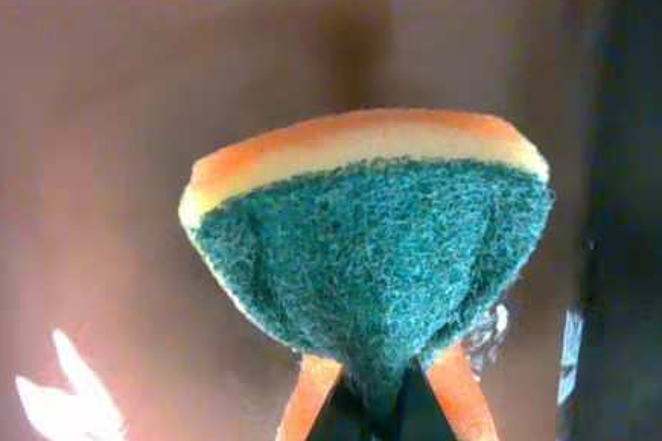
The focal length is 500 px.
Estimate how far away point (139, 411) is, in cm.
13.4
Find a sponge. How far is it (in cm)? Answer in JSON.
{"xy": [362, 216], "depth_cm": 6.8}
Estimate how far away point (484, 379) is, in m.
0.141
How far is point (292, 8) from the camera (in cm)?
10.7
